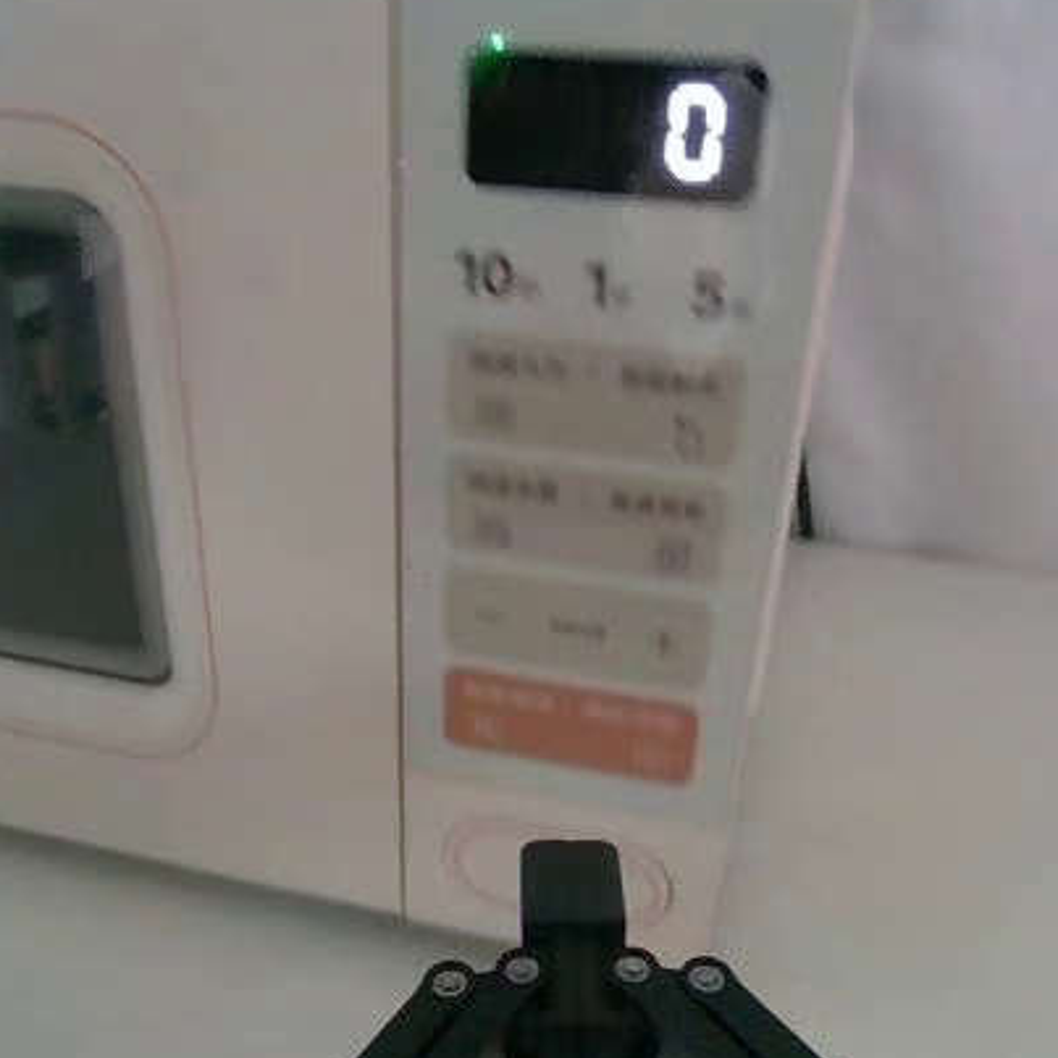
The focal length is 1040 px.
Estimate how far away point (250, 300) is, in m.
0.212
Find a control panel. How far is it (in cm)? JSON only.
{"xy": [584, 442], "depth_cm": 20.8}
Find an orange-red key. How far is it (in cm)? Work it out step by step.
Position in the image: (568, 725)
Opposite edges: (444, 700), (695, 748)
Size in pixels = √((695 − 444)² + (748 − 700)²) = 256 px
Physical size ≈ 5.9 cm
Depth = focal length × physical size ÷ size in pixels = 1040 × 5.9 ÷ 256 = 24.0 cm
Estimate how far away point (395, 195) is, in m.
0.195
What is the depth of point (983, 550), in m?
0.507
